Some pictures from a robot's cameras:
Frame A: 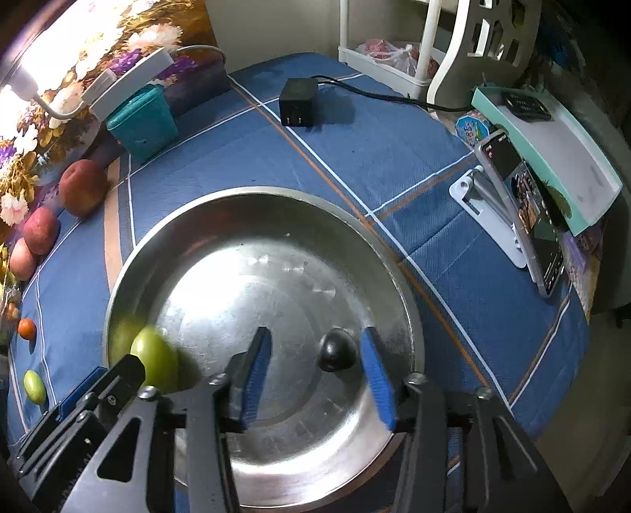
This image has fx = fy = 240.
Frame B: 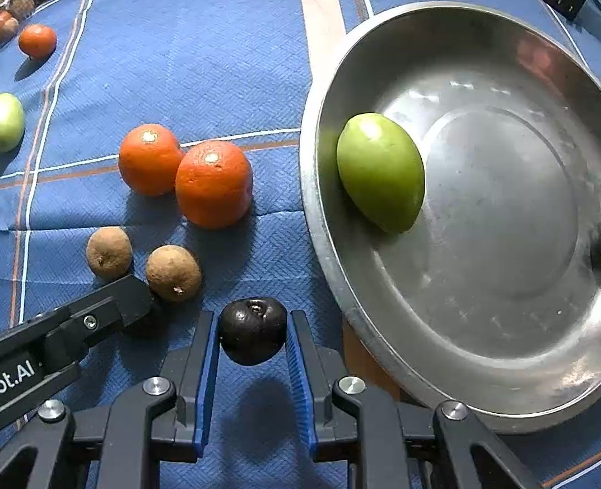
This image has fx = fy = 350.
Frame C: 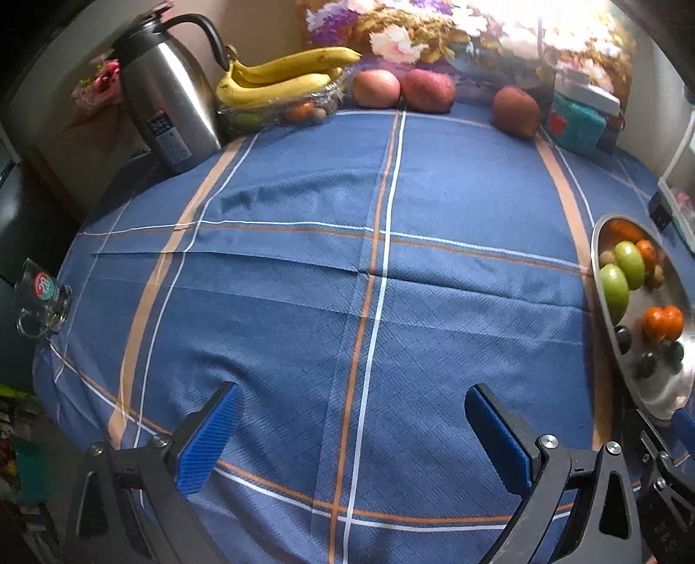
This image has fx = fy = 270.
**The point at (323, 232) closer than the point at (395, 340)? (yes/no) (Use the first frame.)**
No

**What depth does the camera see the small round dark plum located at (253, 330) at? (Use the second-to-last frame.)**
It's 11.3 cm away.

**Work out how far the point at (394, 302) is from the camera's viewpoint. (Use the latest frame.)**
It's 19.1 cm away.

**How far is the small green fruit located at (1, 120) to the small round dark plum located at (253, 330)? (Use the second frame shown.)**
My estimate is 23.2 cm.

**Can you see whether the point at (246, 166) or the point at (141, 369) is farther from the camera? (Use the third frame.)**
The point at (246, 166) sits farther back.

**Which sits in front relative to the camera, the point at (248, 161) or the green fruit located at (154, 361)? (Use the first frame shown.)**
The green fruit located at (154, 361) is closer to the camera.

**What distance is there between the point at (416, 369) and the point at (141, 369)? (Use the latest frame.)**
Looks like 24.4 cm.

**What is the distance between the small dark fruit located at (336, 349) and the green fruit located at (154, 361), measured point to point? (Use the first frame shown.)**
I get 12.3 cm.

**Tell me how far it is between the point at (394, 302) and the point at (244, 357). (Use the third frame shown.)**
Close to 11.9 cm.

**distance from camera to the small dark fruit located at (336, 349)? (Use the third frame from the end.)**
About 13.6 cm.

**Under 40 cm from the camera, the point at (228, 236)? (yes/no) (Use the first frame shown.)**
Yes

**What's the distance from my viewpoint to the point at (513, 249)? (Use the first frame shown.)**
About 18.0 cm from the camera.

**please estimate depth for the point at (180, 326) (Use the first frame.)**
Maybe 17.0 cm.

